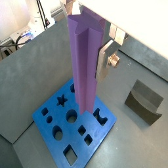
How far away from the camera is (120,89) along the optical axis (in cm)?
50.1

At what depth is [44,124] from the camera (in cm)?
37.0

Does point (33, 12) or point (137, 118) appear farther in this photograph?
point (33, 12)

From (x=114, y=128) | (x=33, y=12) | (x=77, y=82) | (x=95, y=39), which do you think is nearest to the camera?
(x=95, y=39)

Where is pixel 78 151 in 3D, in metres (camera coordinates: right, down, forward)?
(-0.009, 0.162, 0.331)

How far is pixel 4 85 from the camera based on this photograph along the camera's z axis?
36.5 cm

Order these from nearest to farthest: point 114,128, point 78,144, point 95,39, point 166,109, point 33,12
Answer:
point 95,39 → point 78,144 → point 114,128 → point 166,109 → point 33,12

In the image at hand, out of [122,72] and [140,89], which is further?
[122,72]

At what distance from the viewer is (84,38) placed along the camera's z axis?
121mm

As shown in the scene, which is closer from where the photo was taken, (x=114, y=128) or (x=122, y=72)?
(x=114, y=128)

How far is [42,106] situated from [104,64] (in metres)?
0.344

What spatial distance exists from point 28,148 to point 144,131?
0.455 meters

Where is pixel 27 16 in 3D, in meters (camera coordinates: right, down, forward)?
(-0.455, -0.428, 0.845)

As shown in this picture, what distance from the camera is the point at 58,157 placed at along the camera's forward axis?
12.71 inches

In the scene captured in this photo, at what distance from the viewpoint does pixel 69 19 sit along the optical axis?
0.122 m

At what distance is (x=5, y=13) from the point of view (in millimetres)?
740

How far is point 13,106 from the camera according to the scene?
383 millimetres

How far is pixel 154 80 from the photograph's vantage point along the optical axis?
52.3cm

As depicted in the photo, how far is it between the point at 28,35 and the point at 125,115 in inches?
24.68

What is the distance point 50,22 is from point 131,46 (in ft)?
1.559

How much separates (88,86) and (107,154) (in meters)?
0.278

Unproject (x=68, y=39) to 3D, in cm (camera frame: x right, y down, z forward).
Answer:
(-6.6, -16.7, 50.7)

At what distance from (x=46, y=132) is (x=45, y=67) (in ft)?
0.671
